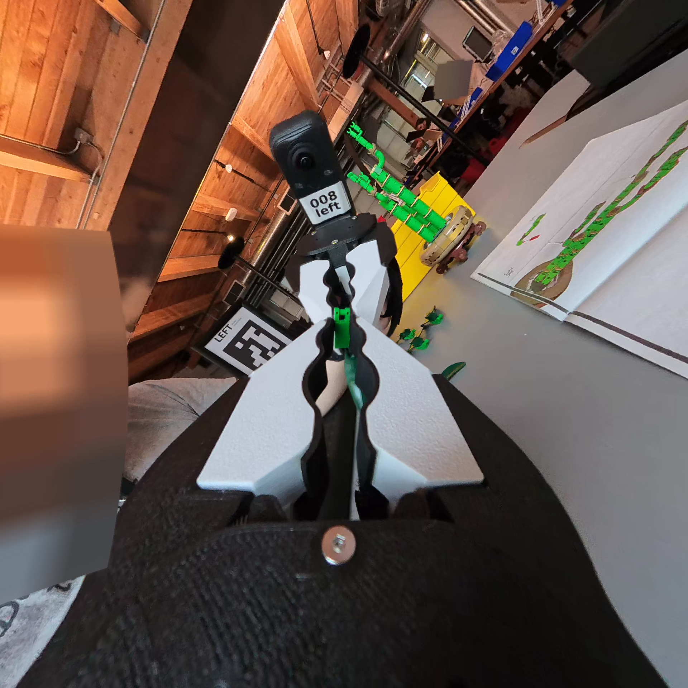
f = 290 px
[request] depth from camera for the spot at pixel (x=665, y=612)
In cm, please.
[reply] Roughly 8.7 centimeters.
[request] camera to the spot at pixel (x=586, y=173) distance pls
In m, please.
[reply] Roughly 0.277 meters.
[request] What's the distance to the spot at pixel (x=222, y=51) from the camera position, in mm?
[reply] Roughly 2340 millimeters.
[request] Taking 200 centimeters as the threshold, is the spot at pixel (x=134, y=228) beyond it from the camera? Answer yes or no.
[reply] Yes.
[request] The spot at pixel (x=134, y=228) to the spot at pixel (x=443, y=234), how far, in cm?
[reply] Roughly 346.5 centimeters.
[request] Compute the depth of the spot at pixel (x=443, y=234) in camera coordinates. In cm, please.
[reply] Roughly 41.6 centimeters.
